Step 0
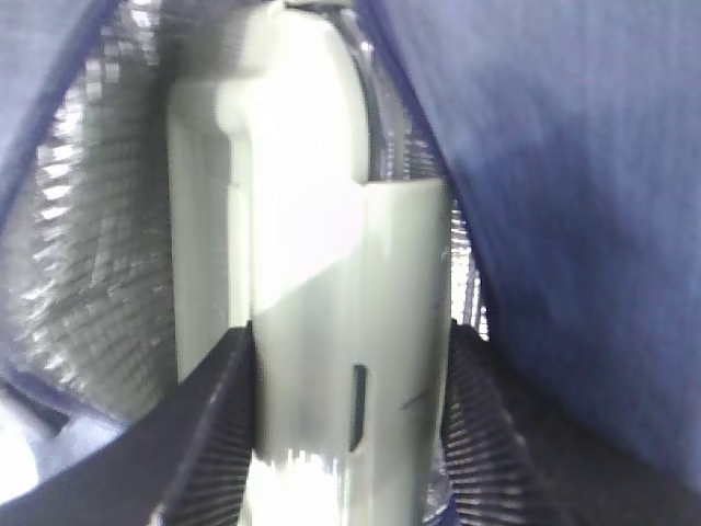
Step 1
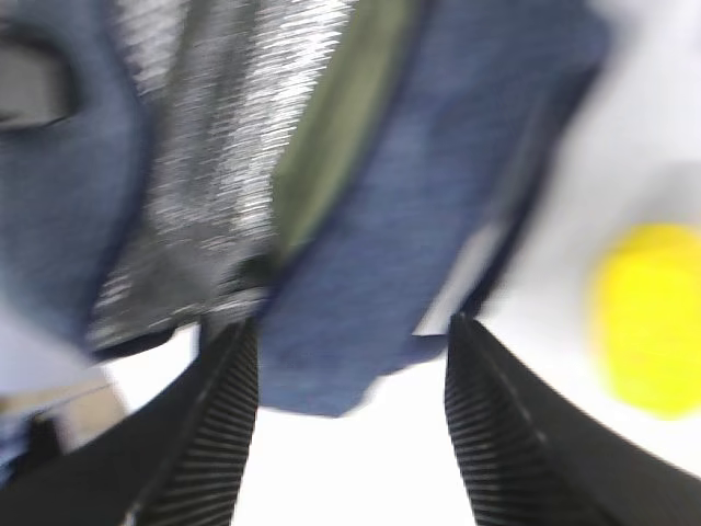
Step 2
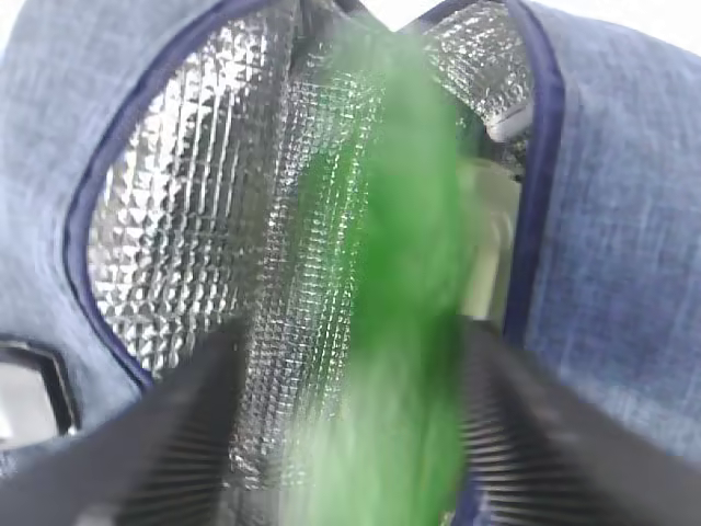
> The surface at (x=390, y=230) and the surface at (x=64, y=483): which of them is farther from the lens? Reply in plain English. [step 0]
My answer is the surface at (x=390, y=230).
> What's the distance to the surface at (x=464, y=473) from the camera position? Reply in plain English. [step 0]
Looks like 0.096 metres.
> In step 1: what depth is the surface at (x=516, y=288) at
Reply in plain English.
The depth is 0.296 metres.
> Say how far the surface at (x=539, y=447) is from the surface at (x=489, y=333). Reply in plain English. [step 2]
About 0.033 metres apart.
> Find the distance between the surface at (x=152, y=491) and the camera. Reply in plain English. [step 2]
Roughly 0.063 metres.
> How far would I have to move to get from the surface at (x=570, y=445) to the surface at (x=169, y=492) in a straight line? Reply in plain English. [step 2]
Best guess: 0.052 metres.
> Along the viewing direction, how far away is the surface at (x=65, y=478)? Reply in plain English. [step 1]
Roughly 0.065 metres.
